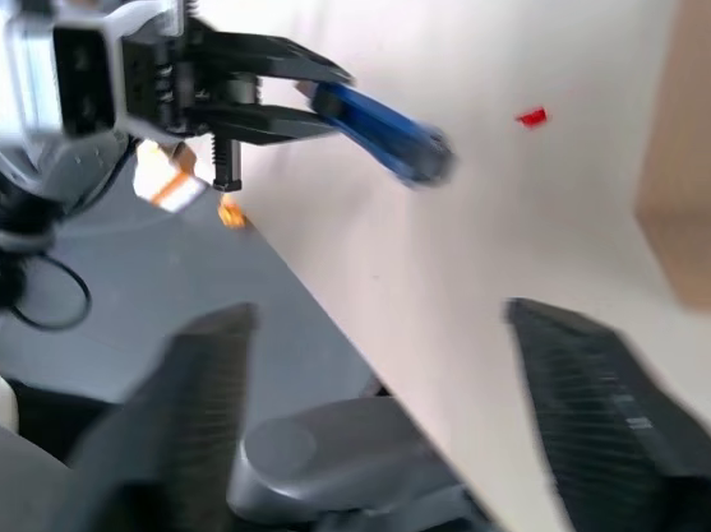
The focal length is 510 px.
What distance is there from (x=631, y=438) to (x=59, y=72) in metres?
0.204

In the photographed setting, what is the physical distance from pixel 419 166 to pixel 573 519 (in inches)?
4.62

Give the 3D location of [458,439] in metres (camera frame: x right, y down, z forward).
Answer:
(0.038, 0.064, 0.185)

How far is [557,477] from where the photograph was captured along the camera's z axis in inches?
3.22

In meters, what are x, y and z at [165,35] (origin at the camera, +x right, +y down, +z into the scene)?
(-0.080, -0.098, 0.214)

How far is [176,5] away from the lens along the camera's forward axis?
212 mm

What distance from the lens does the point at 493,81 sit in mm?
234

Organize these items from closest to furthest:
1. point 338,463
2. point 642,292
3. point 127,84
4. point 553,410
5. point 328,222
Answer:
1. point 553,410
2. point 642,292
3. point 127,84
4. point 328,222
5. point 338,463

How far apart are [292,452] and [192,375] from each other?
363mm

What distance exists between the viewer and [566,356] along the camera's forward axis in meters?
0.076

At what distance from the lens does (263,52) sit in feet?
0.705

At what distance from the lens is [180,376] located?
70mm

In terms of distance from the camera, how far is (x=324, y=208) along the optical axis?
29.4cm

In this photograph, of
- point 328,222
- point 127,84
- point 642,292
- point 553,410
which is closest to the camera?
point 553,410

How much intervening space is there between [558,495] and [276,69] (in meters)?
0.191

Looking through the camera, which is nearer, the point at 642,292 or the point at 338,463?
the point at 642,292

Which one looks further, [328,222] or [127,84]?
[328,222]

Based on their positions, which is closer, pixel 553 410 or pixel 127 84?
pixel 553 410

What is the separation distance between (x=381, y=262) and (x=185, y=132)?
0.109 m

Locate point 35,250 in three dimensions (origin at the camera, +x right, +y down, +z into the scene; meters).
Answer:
(-0.230, -0.011, 0.363)

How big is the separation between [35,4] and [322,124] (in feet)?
0.356

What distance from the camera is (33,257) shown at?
37.2 cm

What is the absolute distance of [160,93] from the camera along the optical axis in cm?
21.8
